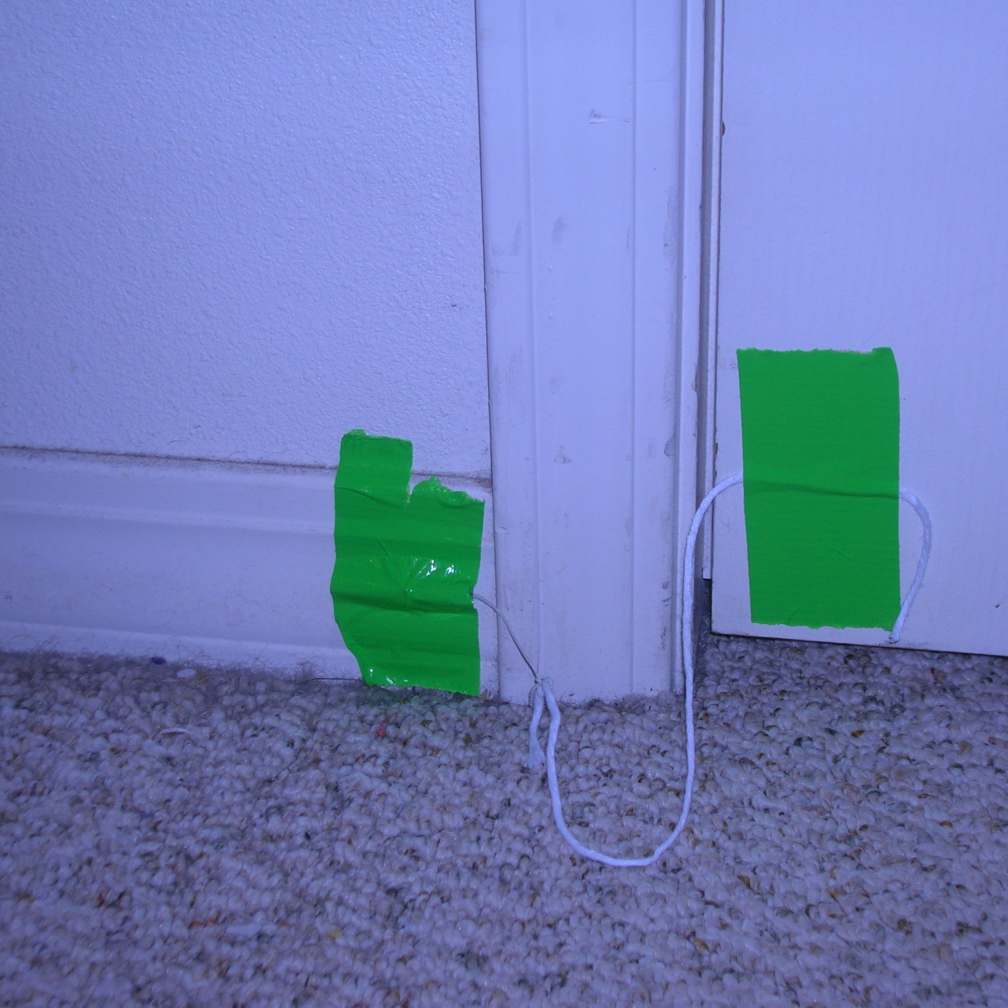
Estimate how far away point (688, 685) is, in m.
0.634
